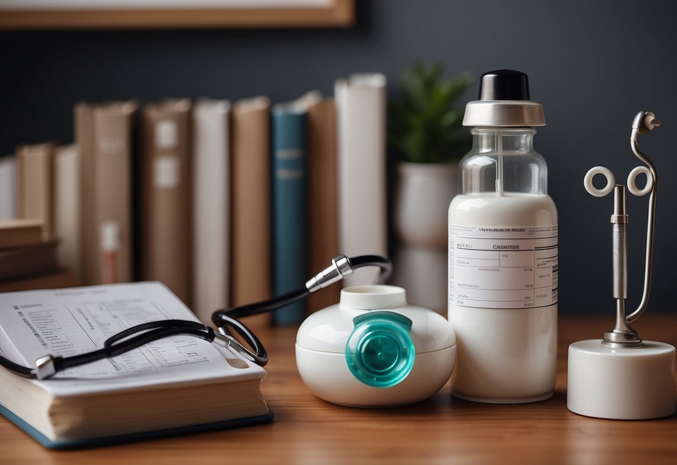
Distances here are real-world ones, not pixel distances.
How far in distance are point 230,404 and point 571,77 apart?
2.57 ft

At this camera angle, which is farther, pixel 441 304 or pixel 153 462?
pixel 441 304

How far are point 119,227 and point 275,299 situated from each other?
12.9 inches

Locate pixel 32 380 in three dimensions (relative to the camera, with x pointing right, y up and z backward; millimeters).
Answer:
(-214, -104, -527)

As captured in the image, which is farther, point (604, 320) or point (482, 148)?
point (604, 320)

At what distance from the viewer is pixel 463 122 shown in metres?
0.60

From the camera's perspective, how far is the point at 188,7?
1091 mm

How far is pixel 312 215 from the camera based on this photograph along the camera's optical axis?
3.31 feet

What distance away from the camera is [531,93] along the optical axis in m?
1.11

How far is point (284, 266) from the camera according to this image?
99 centimetres

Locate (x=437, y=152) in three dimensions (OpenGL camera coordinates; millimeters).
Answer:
(138, 111, -1059)

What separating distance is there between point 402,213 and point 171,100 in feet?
1.28

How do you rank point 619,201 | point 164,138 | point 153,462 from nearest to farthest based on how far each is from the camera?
point 153,462 → point 619,201 → point 164,138

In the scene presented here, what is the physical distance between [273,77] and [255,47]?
0.05 meters

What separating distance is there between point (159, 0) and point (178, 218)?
335mm

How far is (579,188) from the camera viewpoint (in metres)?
1.12

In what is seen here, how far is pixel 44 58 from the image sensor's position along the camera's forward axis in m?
1.13

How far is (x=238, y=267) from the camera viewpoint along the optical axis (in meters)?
0.99

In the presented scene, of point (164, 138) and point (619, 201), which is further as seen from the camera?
point (164, 138)

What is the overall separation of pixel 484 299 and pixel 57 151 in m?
0.68

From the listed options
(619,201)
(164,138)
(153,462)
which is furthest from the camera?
(164,138)

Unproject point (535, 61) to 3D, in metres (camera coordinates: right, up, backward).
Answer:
(0.29, 0.25, -1.11)

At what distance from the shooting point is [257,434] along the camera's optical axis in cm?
54
